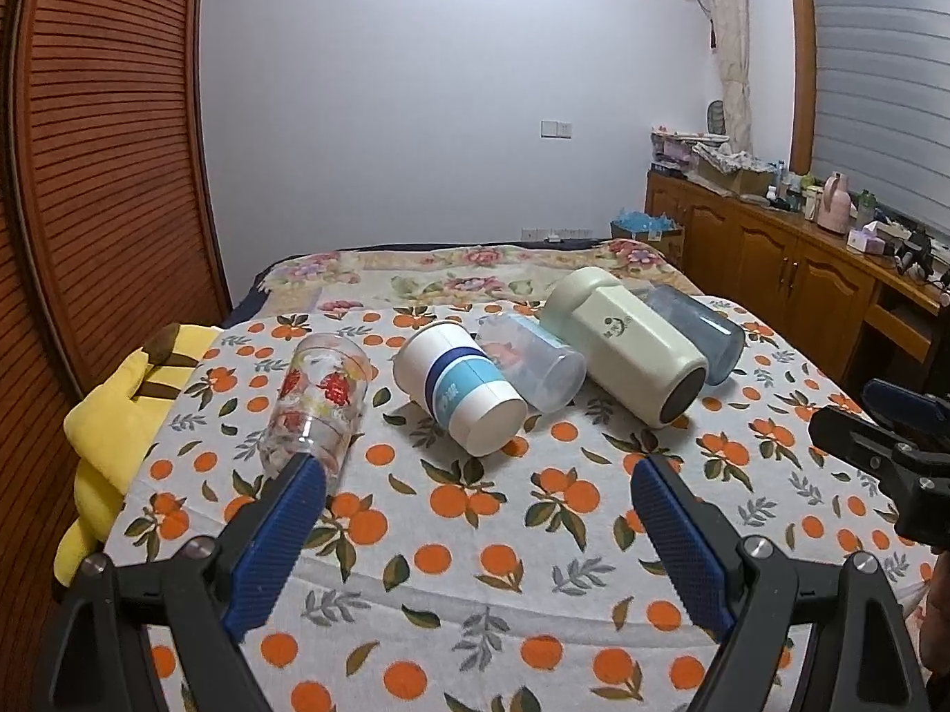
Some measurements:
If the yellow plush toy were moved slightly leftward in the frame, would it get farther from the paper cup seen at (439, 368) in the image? yes
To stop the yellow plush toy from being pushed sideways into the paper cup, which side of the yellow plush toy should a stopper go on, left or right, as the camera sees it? right
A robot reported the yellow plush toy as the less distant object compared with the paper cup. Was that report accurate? no
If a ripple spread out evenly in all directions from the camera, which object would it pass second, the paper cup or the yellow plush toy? the yellow plush toy
